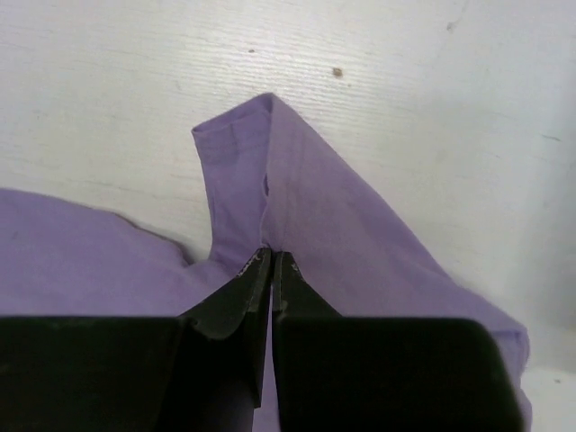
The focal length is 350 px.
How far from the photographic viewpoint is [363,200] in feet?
0.733

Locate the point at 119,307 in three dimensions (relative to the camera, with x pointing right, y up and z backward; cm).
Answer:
(-12.1, -6.1, -25.0)

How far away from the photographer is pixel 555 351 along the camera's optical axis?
25.1 cm

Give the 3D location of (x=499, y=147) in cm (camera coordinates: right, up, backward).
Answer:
(13.7, 4.8, -22.6)

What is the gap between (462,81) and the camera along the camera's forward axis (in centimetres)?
22.0

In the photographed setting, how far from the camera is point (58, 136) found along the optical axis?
23.3 centimetres

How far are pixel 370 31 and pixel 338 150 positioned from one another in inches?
2.97

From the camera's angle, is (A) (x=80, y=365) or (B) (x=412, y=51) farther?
(B) (x=412, y=51)

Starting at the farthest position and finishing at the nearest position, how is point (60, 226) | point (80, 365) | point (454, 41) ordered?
1. point (60, 226)
2. point (454, 41)
3. point (80, 365)

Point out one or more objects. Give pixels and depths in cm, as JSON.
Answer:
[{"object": "purple cloth", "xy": [342, 226], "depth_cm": 22.4}]

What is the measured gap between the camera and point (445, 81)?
0.221m

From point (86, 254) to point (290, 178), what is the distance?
152 millimetres

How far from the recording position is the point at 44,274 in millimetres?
249

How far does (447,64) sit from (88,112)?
9.18 inches

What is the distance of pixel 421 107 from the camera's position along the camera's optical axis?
22.4 centimetres

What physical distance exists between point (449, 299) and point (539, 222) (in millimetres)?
83

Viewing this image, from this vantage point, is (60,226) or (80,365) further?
(60,226)

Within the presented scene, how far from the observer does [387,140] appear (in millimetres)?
228
